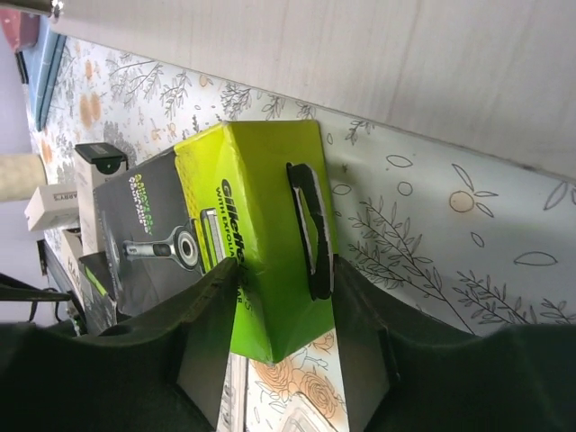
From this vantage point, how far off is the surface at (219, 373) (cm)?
11.0cm
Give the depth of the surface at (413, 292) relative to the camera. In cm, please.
14.7cm
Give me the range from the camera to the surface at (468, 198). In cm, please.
12.5cm
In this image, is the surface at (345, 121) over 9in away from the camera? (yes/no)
no
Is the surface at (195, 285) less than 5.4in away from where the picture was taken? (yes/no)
yes
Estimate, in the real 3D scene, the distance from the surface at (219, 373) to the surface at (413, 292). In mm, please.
85mm
